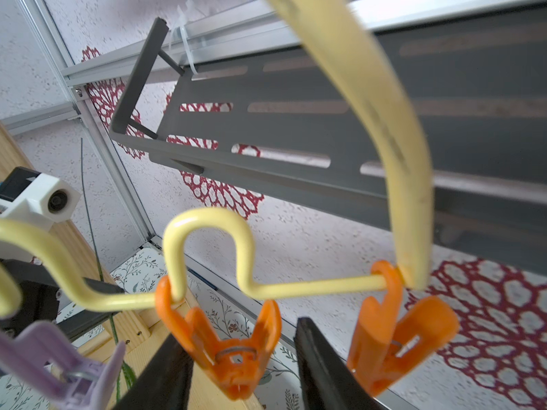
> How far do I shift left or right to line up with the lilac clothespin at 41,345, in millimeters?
77 millimeters to the left
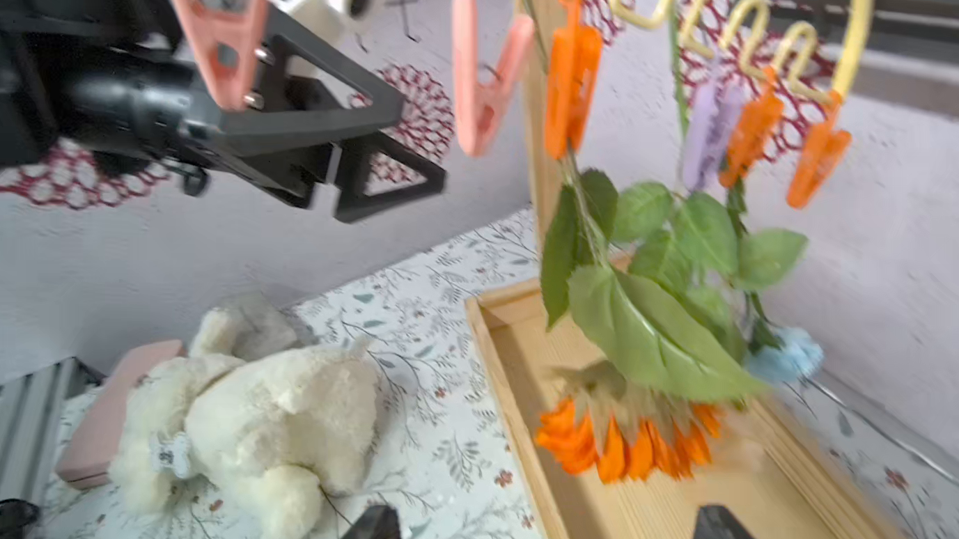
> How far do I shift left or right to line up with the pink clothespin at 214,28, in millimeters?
104 millimeters to the left
